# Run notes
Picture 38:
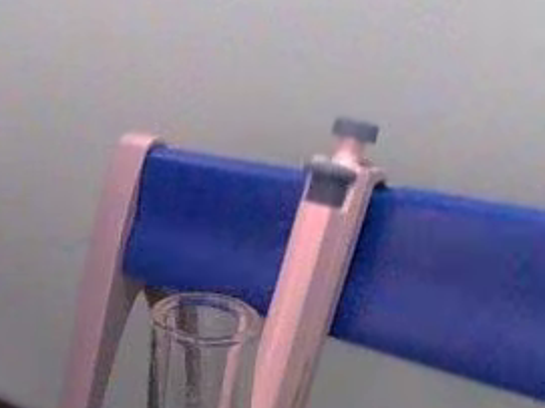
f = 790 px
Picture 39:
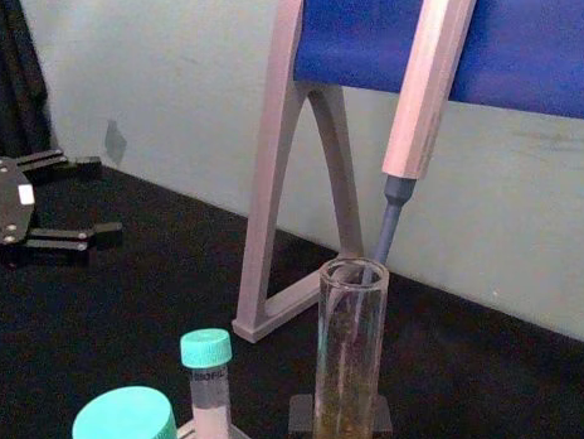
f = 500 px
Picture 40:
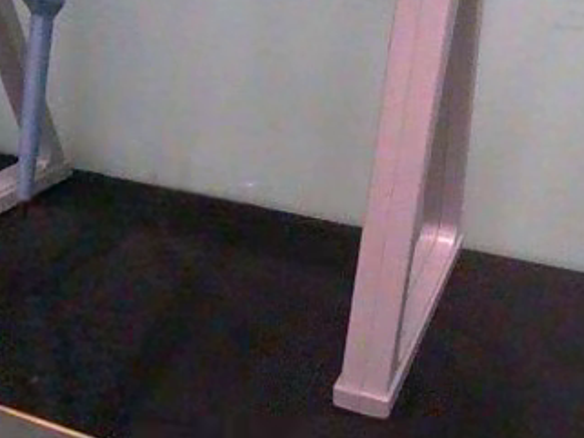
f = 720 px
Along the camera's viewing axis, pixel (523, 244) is 0.435m out.
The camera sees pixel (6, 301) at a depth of 0.381m.
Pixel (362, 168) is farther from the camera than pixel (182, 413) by 0.153m.
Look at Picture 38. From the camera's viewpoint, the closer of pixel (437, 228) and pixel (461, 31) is pixel (437, 228).
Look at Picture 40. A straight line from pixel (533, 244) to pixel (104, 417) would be 0.270m long.
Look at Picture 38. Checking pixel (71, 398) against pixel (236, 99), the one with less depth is pixel (71, 398).
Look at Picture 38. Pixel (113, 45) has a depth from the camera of 0.548m.
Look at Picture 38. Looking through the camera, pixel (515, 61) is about 0.413m away.
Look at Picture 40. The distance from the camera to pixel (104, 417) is 0.305m.
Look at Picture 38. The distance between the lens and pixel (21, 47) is 0.596m.
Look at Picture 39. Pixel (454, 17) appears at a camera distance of 0.255m.
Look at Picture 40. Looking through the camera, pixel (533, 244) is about 0.432m away.
